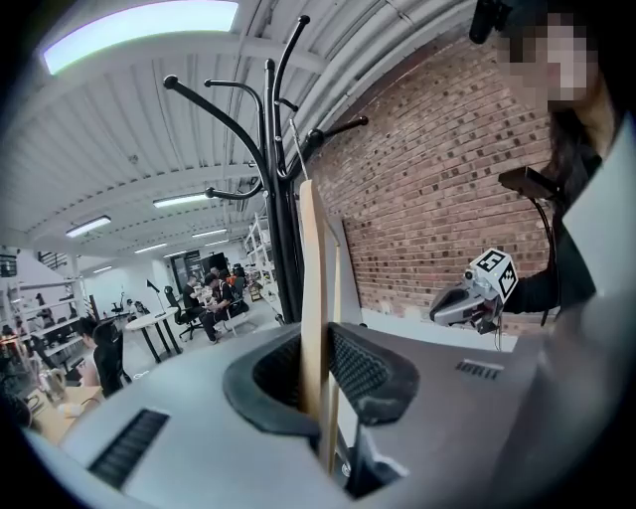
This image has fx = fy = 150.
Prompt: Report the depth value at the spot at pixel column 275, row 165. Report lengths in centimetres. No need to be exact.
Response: Roughly 23cm.

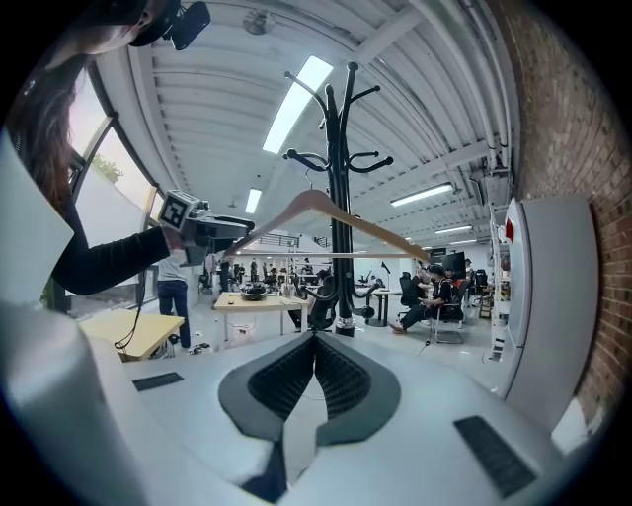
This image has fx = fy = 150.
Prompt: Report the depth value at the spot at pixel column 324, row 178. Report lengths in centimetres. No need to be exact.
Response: Roughly 256cm.

